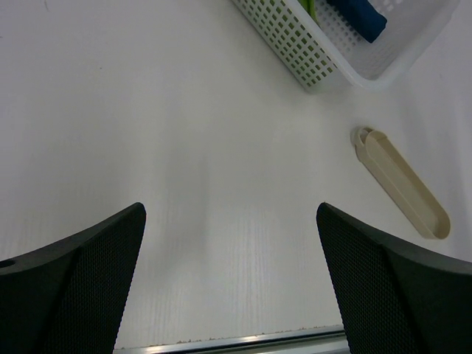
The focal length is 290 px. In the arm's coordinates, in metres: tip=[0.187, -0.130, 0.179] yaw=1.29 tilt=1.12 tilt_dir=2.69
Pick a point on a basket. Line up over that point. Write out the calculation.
Basket: pixel (327, 55)
Spot straight below the gripper: (176, 227)
Error right in the image ≈ 0.130 m
Error up in the image ≈ 0.173 m
Image right, in the arm's axes = (cos(yaw), sin(yaw)) = (cos(1.29), sin(1.29)) = (0.277, 0.961)
Image up, in the arm's axes = (-sin(yaw), cos(yaw)) = (-0.961, 0.277)
Move = error right × image right + error up × image up = 0.130 × (0.277, 0.961) + 0.173 × (-0.961, 0.277) = (-0.130, 0.173) m
Target = tip + move = (0.187, -0.130) + (-0.130, 0.173) = (0.057, 0.043) m
Length of the move = √((-0.130)² + 0.173²) = 0.216 m
Lined up already (within 0.02 m)? 0.216 ≥ 0.02, so no
